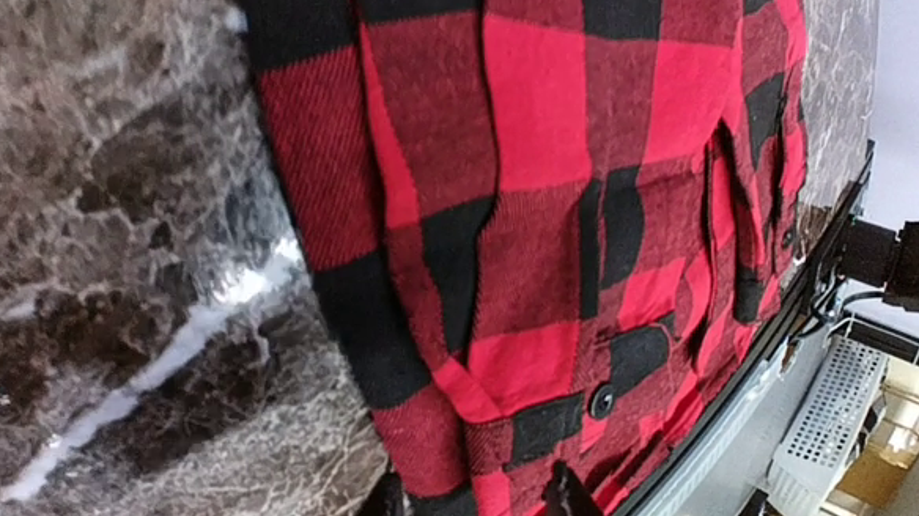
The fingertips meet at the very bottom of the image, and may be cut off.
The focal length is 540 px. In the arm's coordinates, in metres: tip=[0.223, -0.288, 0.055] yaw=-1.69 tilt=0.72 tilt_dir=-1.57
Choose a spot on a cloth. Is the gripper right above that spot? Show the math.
Cloth: pixel (529, 40)
Going straight down, the gripper lands at: (376, 406)
Gap right in the picture ≈ 0.039 m
Gap up in the picture ≈ 0.078 m
Picture right, in the arm's axes = (cos(yaw), sin(yaw)) = (cos(-1.69), sin(-1.69)) = (-0.119, -0.993)
Picture up, in the arm's axes = (-sin(yaw), cos(yaw)) = (0.993, -0.119)
Move = gap right × picture right + gap up × picture up = 0.039 × (-0.119, -0.993) + 0.078 × (0.993, -0.119) = (0.073, -0.048) m
Goal = tip + move = (0.223, -0.288) + (0.073, -0.048) = (0.296, -0.336) m
Distance to move = √(0.073² + (-0.048)²) = 0.087 m
Lined up (within 0.02 m)? 0.087 ≥ 0.02, so no
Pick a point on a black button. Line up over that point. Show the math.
Black button: pixel (601, 401)
Going straight down, the gripper lands at: (376, 406)
Gap right in the picture ≈ 0.070 m
Gap up in the picture ≈ -0.030 m
Picture right, in the arm's axes = (cos(yaw), sin(yaw)) = (cos(-1.69), sin(-1.69)) = (-0.119, -0.993)
Picture up, in the arm's axes = (-sin(yaw), cos(yaw)) = (0.993, -0.119)
Move = gap right × picture right + gap up × picture up = 0.070 × (-0.119, -0.993) + (-0.030) × (0.993, -0.119) = (-0.038, -0.066) m
Goal = tip + move = (0.223, -0.288) + (-0.038, -0.066) = (0.185, -0.354) m
Distance to move = √((-0.038)² + (-0.066)²) = 0.076 m
Lined up already (within 0.02 m)? 0.076 ≥ 0.02, so no
